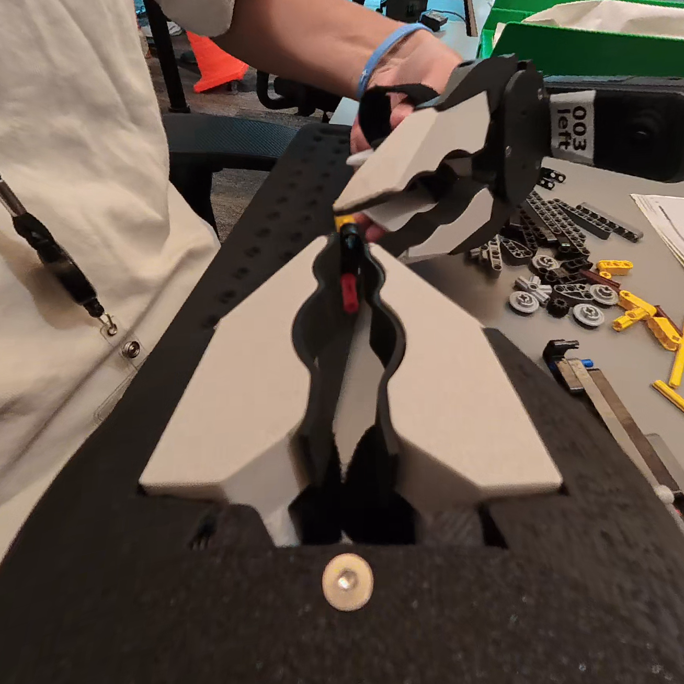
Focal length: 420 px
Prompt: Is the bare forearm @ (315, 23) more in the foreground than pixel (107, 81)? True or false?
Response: False.

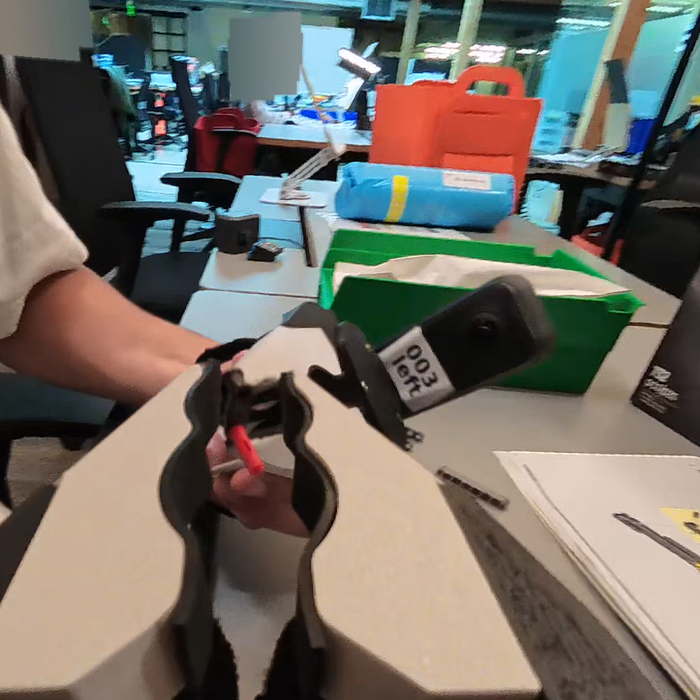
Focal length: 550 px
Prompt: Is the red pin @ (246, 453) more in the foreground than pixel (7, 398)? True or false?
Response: True.

